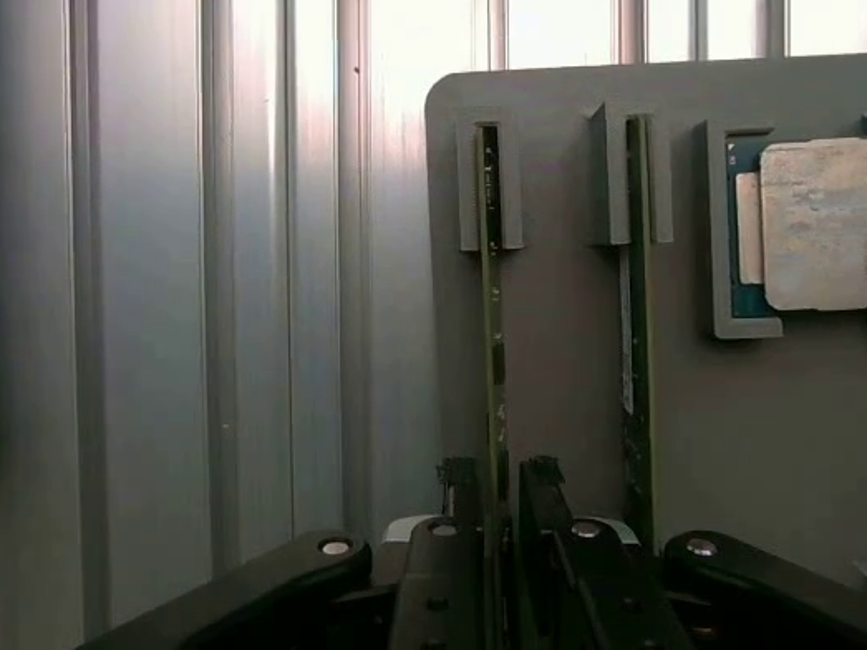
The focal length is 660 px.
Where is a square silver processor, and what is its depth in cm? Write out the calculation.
Pixel: (844, 244)
Edges: (834, 140), (834, 309)
Size in the image = 309 − 140 = 169 px
True size ≈ 4.3 cm
Distance from the camera = focal length × true size ÷ size in the image = 660 × 4.3 ÷ 169 = 16.8 cm
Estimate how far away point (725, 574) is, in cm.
9.0
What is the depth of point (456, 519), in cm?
11.0
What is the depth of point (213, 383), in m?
0.191
